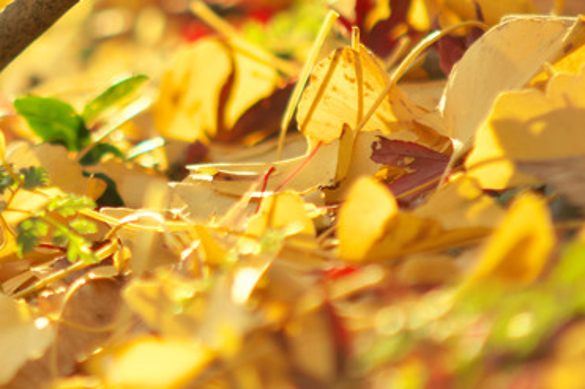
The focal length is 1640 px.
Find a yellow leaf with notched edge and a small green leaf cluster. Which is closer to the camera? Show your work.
Yellow leaf with notched edge: at (576, 114), depth ≈ 39.1 cm
Small green leaf cluster: at (79, 122), depth ≈ 48.6 cm
Depths: 39.1 < 48.6
Answer: yellow leaf with notched edge
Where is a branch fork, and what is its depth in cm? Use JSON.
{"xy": [33, 7], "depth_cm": 44.4}
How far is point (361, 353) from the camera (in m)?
0.356
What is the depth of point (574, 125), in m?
0.391
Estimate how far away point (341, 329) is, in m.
0.363
